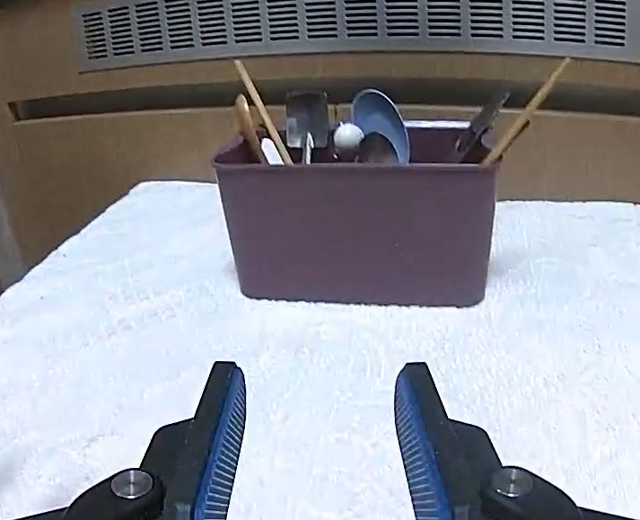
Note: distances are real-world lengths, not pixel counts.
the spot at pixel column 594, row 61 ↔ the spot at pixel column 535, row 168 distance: 11.7 cm
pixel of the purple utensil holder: column 362, row 227
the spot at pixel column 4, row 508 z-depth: 24.0 cm
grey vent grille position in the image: column 362, row 13
